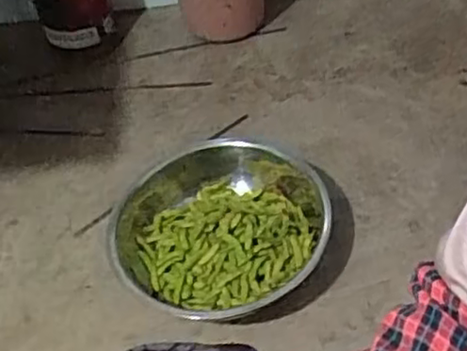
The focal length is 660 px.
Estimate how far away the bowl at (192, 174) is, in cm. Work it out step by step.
Edges: (106, 230), (331, 230)
Real span ≈ 36.8 cm
Span in the image = 331 − 106 = 225 px
Depth = focal length × real span / span in the image = 660 × 36.8 / 225 = 107.9 cm
